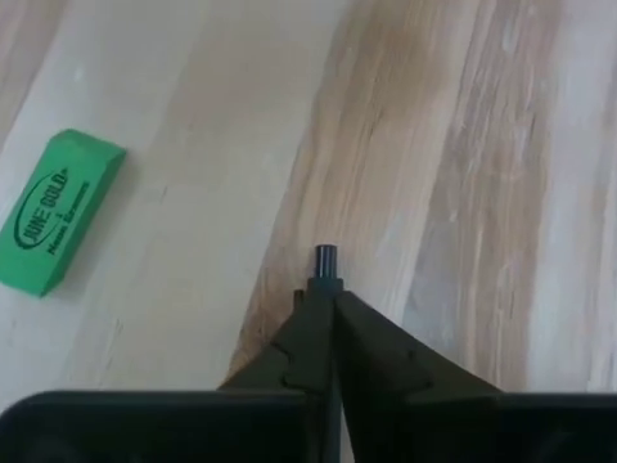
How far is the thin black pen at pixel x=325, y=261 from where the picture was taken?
Roughly 12 cm
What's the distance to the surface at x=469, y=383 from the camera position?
Roughly 6 cm
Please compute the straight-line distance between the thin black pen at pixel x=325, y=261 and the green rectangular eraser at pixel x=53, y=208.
Roughly 8 cm
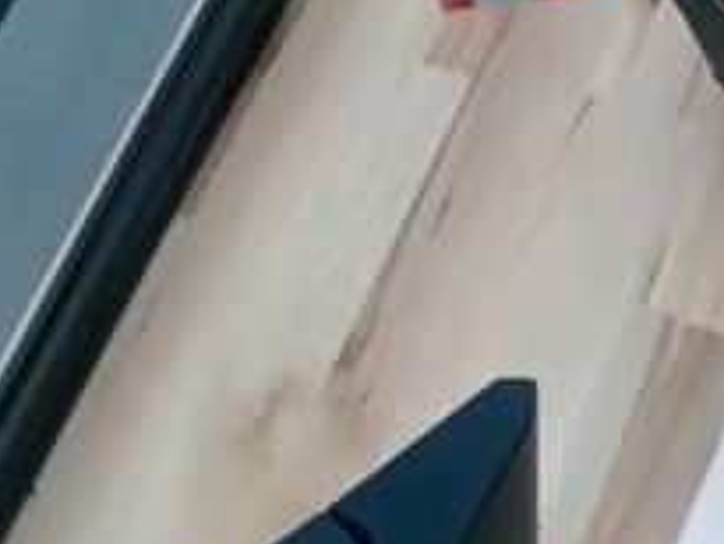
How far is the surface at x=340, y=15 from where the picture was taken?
Roughly 44 cm
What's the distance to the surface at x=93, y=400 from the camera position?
Roughly 44 cm
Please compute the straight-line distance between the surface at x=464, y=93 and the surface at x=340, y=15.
Roughly 7 cm
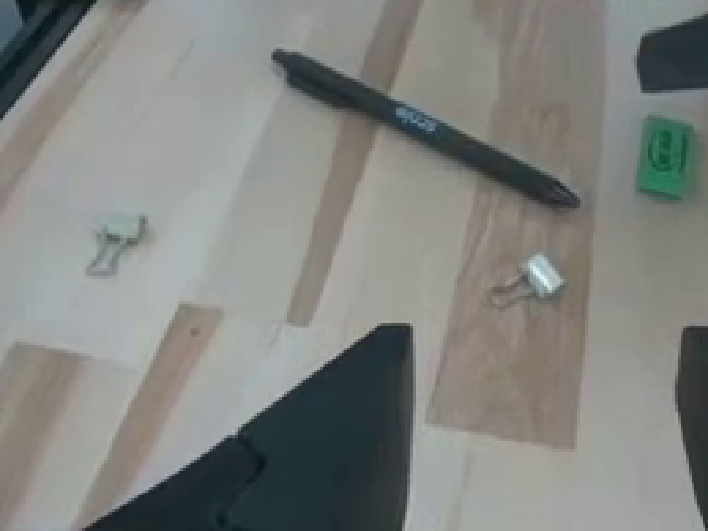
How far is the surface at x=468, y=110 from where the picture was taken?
Roughly 37 cm
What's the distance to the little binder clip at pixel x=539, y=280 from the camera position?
Roughly 30 cm
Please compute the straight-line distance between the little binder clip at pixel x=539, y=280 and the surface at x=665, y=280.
Roughly 5 cm
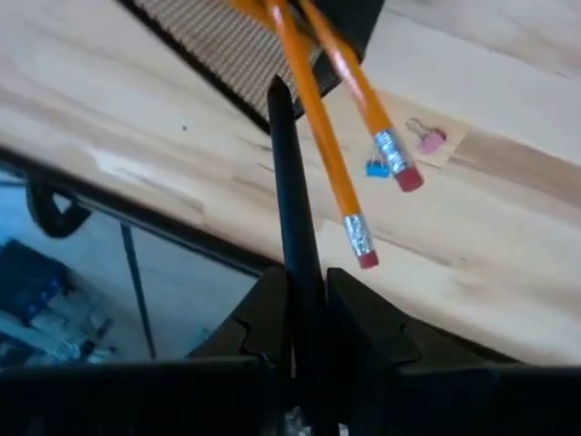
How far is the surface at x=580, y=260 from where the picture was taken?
Roughly 29 cm
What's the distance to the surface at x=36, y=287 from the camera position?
Roughly 286 cm
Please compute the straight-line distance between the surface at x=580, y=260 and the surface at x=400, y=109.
Roughly 18 cm
